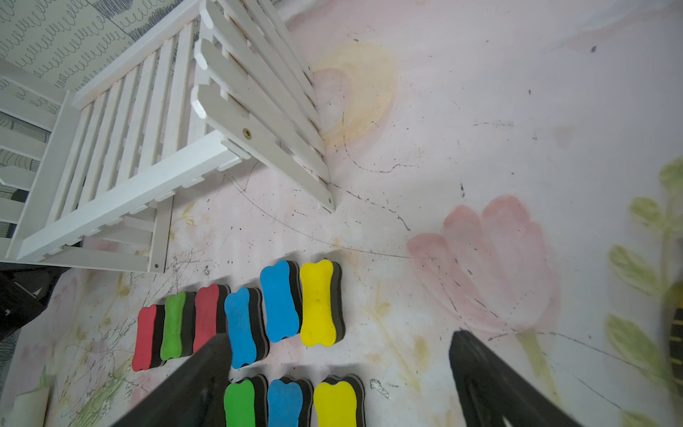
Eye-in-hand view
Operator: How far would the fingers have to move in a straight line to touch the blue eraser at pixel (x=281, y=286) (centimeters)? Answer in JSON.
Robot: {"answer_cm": 16.7}
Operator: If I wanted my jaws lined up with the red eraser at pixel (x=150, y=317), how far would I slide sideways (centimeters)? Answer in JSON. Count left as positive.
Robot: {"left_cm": 25.0}
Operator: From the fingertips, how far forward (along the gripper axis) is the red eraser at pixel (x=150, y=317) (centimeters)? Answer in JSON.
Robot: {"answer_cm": 15.8}
